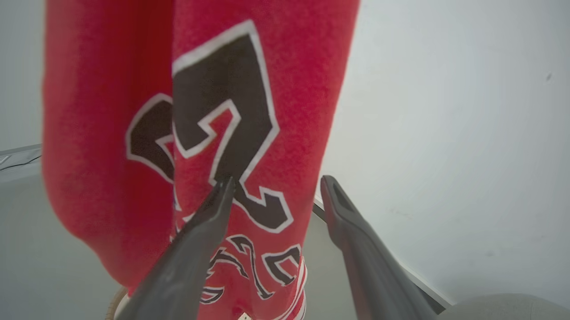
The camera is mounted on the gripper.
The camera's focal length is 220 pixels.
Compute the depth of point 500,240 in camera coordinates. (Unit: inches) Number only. 16.9
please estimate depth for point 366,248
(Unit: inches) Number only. 2.7
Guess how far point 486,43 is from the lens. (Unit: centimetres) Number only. 36.2
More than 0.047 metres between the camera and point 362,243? yes
